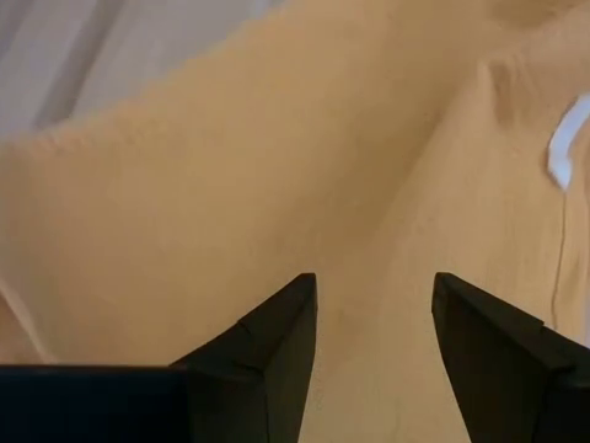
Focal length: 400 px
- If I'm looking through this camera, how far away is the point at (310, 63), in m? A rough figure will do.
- roughly 0.22 m
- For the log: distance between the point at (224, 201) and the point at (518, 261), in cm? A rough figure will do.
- roughly 15 cm
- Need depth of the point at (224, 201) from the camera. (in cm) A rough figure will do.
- roughly 19 cm
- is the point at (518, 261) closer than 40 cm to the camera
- yep
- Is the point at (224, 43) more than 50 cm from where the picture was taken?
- nope
